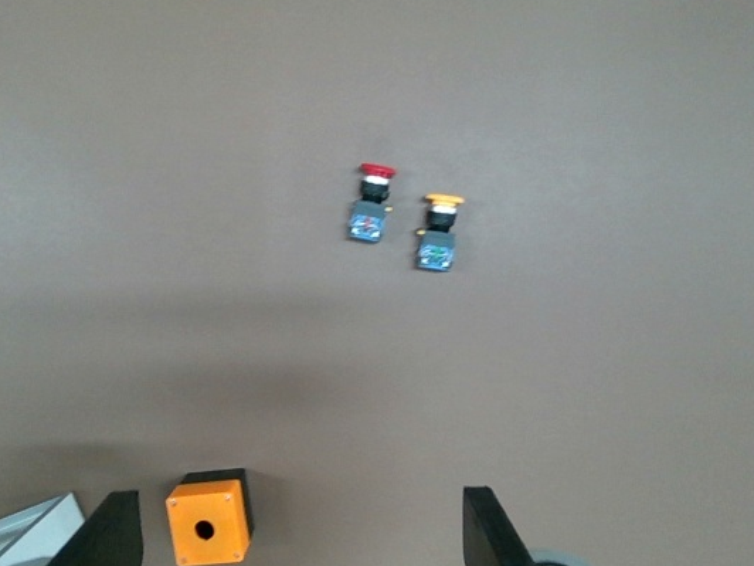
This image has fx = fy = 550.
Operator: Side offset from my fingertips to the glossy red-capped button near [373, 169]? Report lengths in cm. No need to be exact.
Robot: right by 5
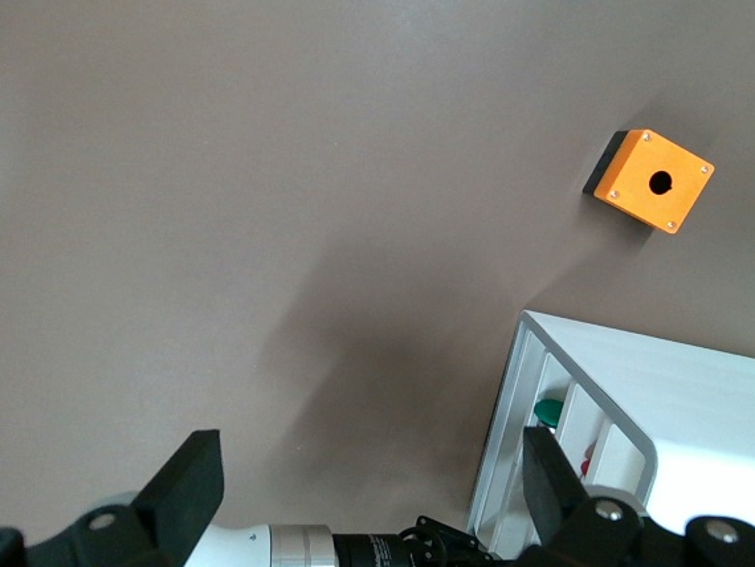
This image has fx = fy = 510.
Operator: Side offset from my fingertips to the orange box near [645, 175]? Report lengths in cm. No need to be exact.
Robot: right by 23
